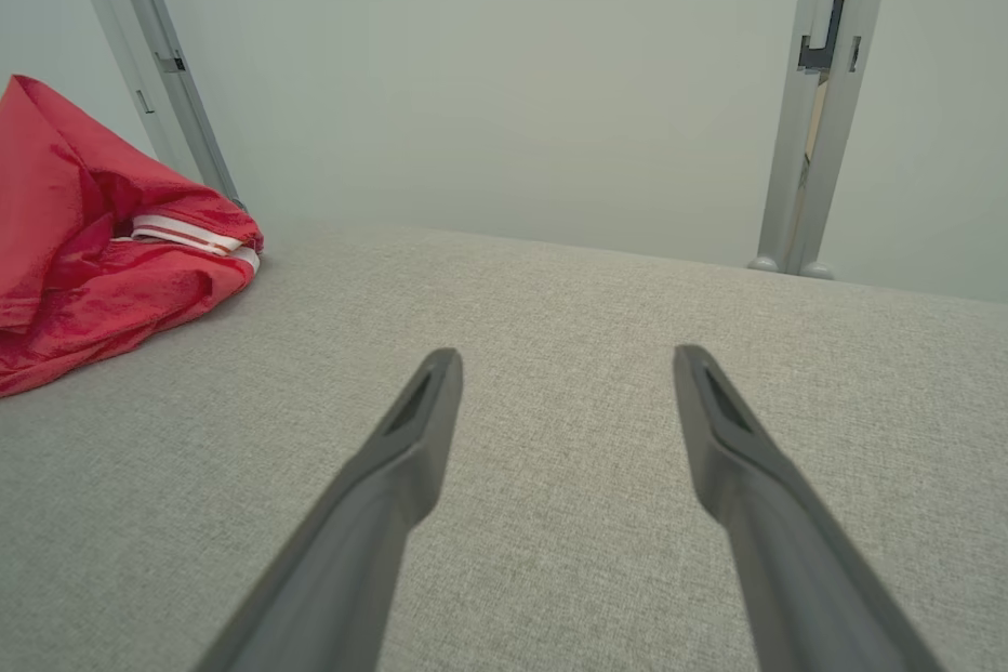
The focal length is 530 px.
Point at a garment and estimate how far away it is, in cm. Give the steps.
Location: (64, 258)
Opposite edges: (0, 397), (146, 155)
Size in the image = √((146 − 0)² + (397 − 155)²) = 283 px
Actual size ≈ 19.7 cm
Distance from the camera = focal length × actual size / size in the image = 530 × 19.7 / 283 = 36.9 cm
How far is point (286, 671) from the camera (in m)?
0.053
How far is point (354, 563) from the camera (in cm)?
6.5
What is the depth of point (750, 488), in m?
0.077
